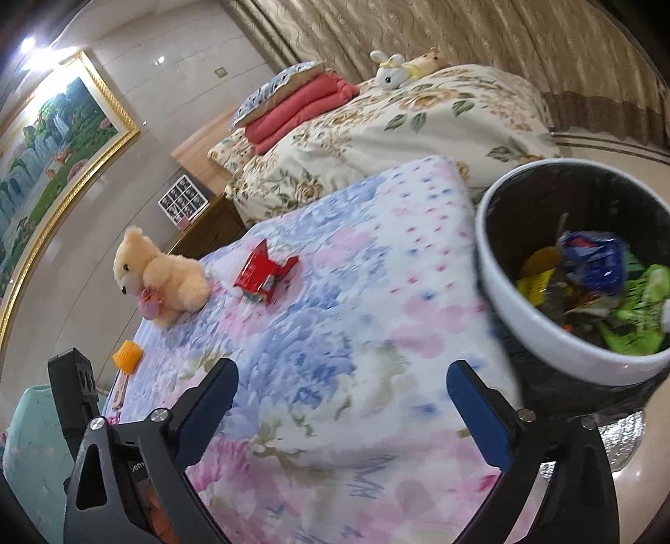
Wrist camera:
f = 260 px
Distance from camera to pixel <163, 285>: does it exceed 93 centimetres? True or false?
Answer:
False
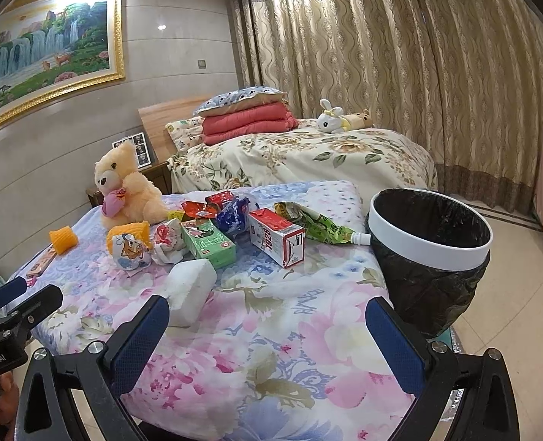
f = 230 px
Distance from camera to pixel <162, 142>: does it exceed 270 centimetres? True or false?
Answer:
False
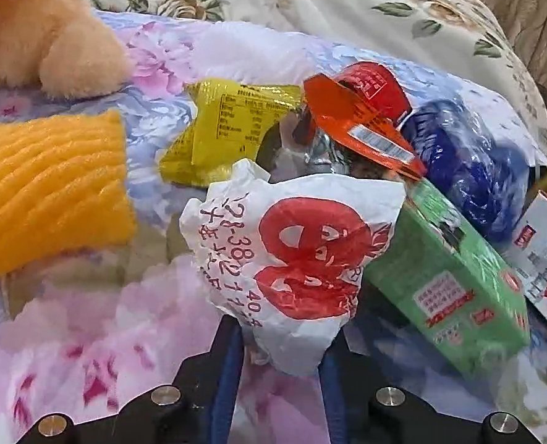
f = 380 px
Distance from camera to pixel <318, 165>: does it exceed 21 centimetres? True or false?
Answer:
False
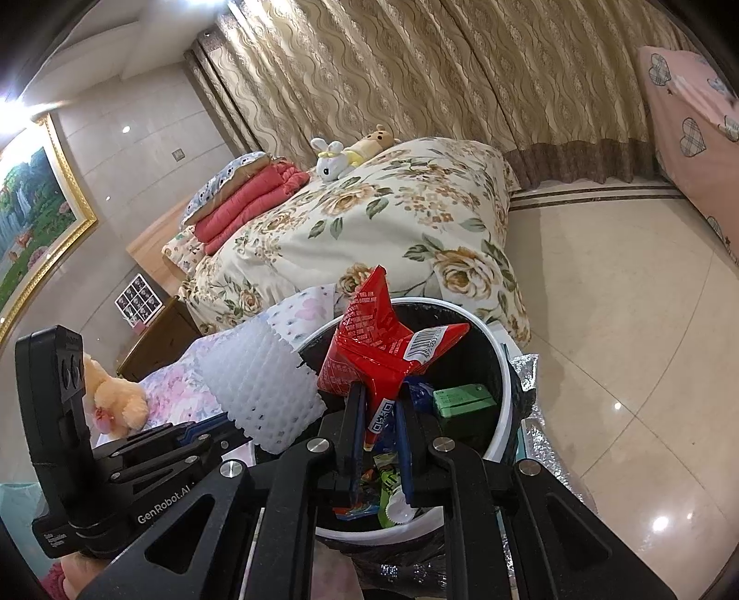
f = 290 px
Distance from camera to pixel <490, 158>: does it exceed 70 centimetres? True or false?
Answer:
True
